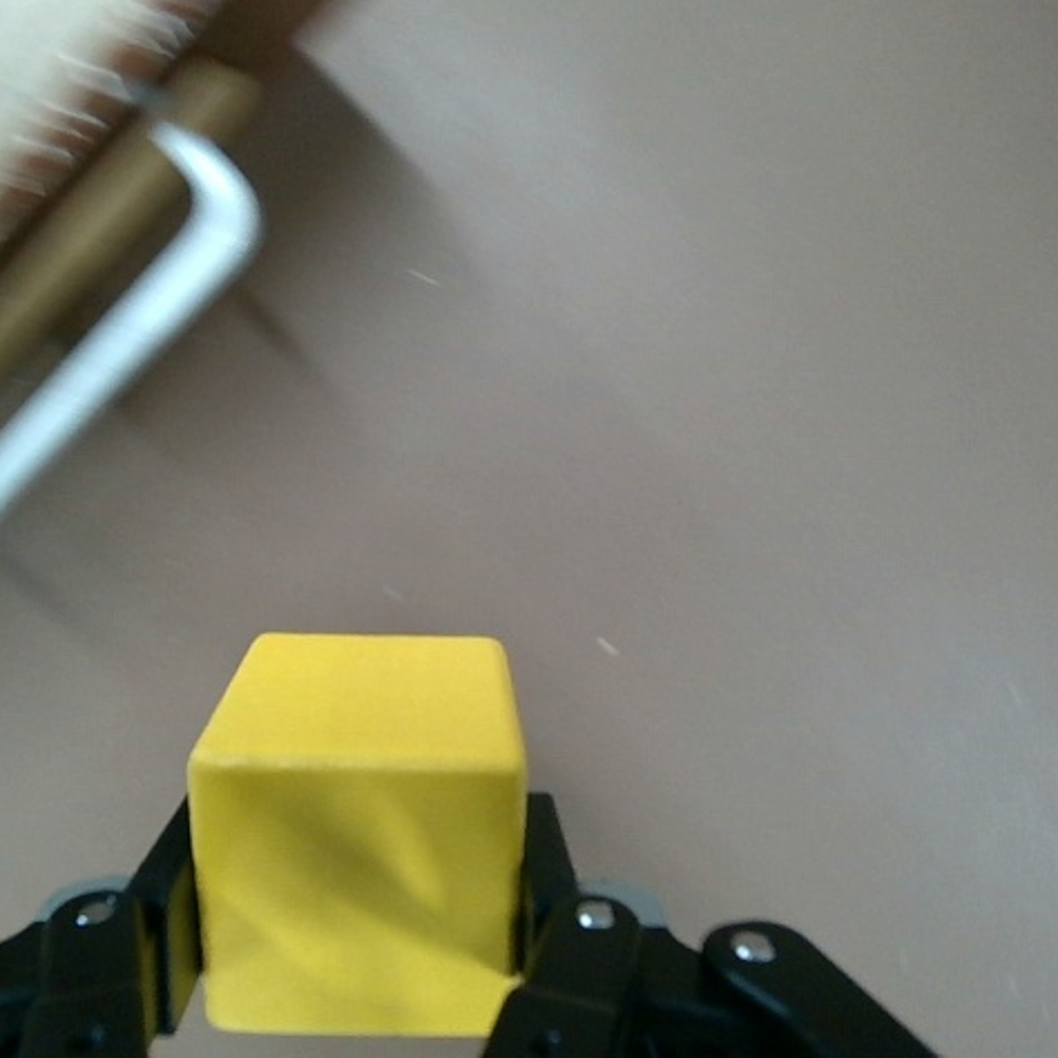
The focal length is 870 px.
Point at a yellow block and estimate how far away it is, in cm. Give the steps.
Location: (358, 824)
Edge pixels: (193, 835), (525, 835)
Apparent size = 525 - 193 = 332 px
Actual size ≈ 5.2 cm
Distance from the camera = focal length × actual size / apparent size = 870 × 5.2 / 332 = 13.6 cm
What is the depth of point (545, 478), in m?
0.393
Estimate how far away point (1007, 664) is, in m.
0.396
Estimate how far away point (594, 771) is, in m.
0.413
